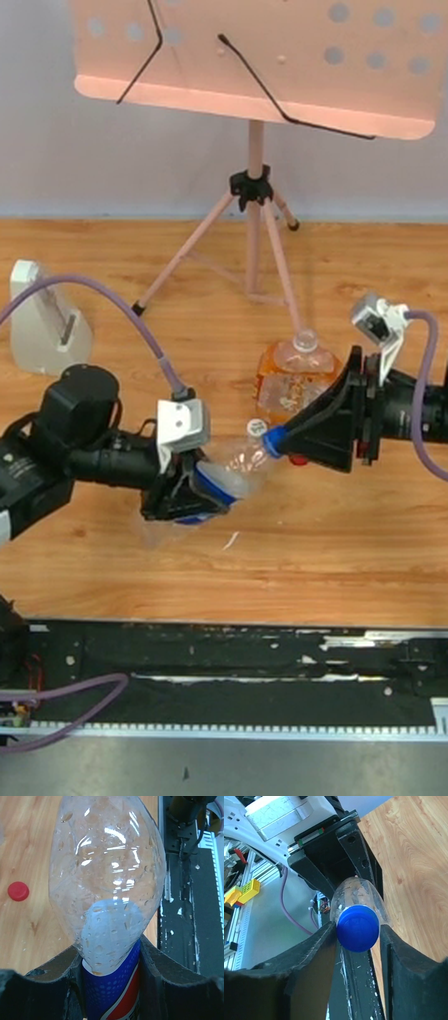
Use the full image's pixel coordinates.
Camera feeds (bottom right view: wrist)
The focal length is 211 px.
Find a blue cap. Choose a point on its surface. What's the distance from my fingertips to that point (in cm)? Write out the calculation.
Where the fingertips would meet: at (357, 926), depth ≈ 14.9 cm
Blue cap: at (358, 927), depth ≈ 14.0 cm
Forward = object depth - fingertip depth = 14.0 - 14.9 = -0.9 cm
Right of the fingertips ≈ 0.1 cm
Down from the fingertips ≈ -0.1 cm
Total distance = √(forward² + right² + down²) = √((-0.9)² + 0.1² + (-0.1)²) = 0.9 cm
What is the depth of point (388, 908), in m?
0.493
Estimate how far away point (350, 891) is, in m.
0.189
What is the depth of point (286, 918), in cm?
68.1
